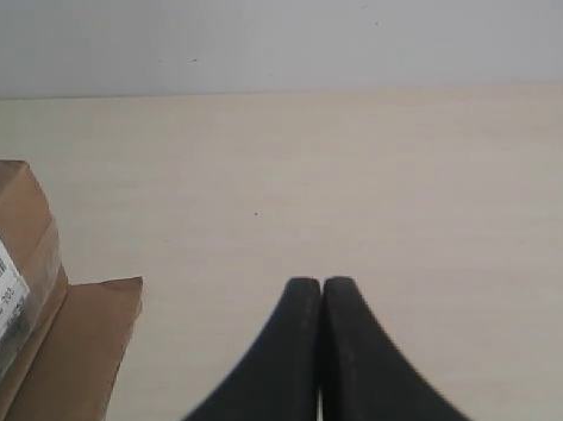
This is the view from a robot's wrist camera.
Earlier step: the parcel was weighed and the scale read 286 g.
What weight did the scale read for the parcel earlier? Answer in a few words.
286 g

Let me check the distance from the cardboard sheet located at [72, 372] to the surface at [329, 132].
Approx. 33.3cm.

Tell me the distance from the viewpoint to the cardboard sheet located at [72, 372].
Approx. 35.7cm.

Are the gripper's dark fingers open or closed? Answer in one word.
Closed

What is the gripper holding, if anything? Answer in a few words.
Nothing

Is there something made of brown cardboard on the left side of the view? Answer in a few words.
Yes, there is.

